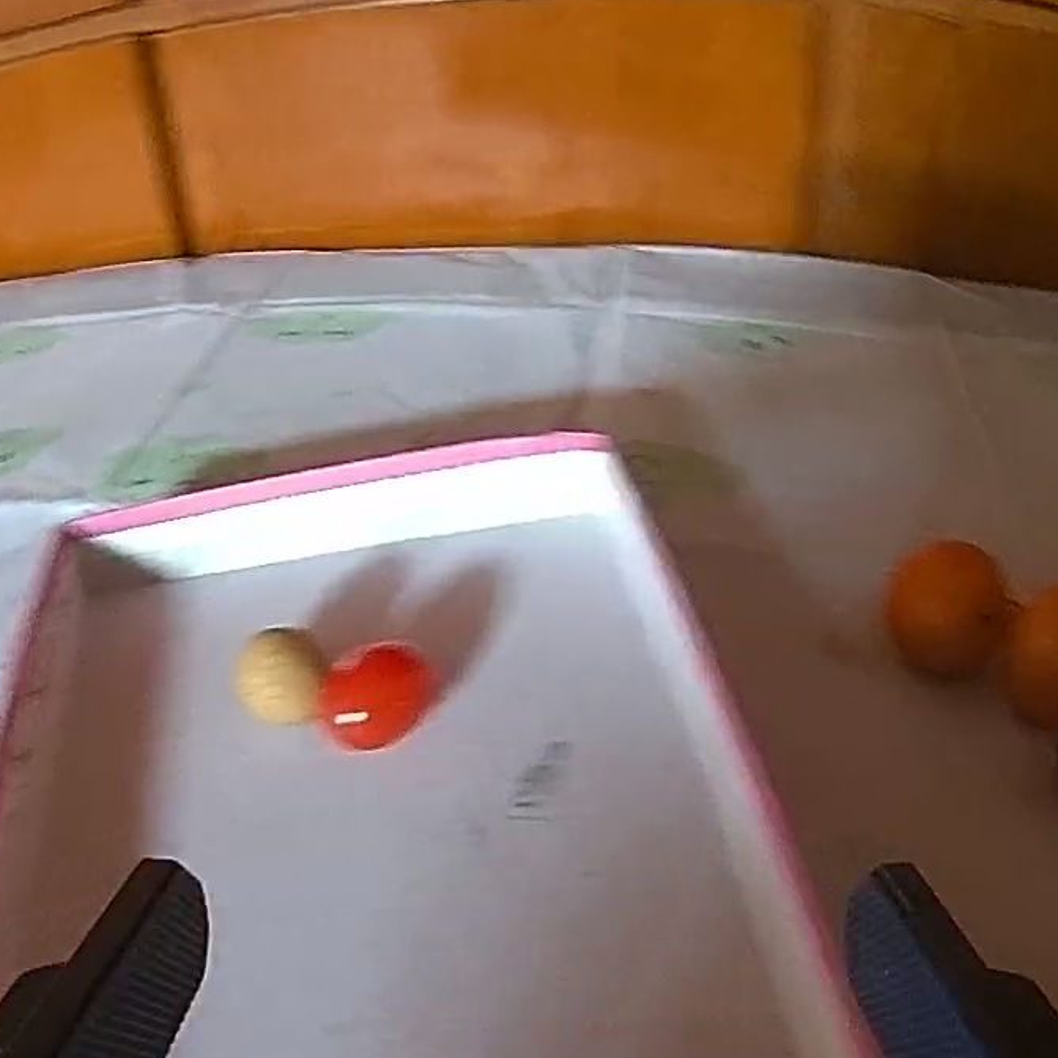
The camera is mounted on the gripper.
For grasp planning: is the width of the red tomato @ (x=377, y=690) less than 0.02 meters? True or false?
false
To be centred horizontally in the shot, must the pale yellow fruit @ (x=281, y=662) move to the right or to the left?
right
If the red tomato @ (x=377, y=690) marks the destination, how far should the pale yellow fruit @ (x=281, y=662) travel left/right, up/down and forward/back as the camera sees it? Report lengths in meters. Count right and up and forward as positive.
[0.027, -0.007, -0.007]
